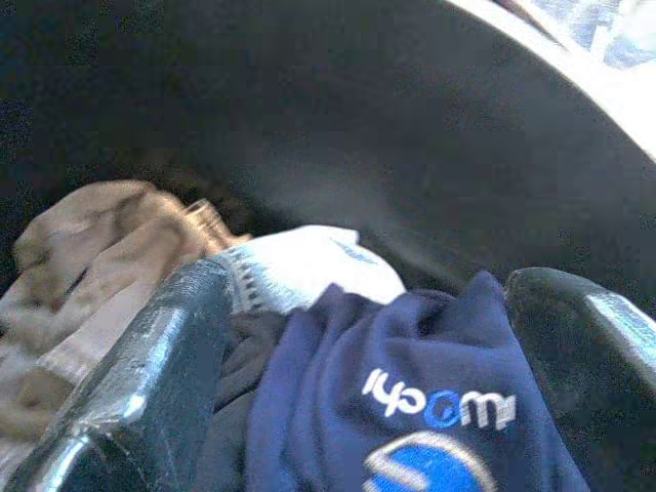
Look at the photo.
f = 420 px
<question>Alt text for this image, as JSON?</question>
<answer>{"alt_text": "Gripper fingers over a pile of clothes in a dark, round-sided container, with a navy garment in front and tan and white fabric behind."}</answer>
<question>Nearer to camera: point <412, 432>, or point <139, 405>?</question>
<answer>Point <139, 405>.</answer>
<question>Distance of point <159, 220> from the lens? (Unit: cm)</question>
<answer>Approximately 23.5 cm.</answer>
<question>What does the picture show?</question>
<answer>A gripper reaches into a dark, curved container holding crumpled fabric, including a navy piece with white and blue printing, a tan piece and a white piece.</answer>
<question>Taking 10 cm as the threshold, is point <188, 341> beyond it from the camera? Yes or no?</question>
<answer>No.</answer>
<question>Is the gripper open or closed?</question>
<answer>It's open.</answer>
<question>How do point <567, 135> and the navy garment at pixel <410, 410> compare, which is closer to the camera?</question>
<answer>The navy garment at pixel <410, 410>.</answer>
